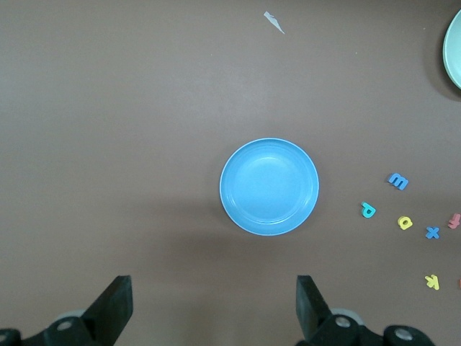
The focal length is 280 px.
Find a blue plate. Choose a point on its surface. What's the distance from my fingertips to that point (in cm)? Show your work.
Where the fingertips would meet: pixel (215, 281), depth ≈ 16.4 cm
Blue plate: pixel (269, 178), depth ≈ 57.2 cm
Ahead = object depth - fingertip depth = 57.2 - 16.4 = 40.8 cm
Right of the fingertips ≈ 8.6 cm
Down from the fingertips ≈ -5.8 cm
Distance = √(ahead² + right² + down²) = √(40.8² + 8.6² + (-5.8)²) = 42.1 cm
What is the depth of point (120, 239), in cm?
59.1
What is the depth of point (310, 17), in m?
0.542
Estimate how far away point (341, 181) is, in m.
0.582
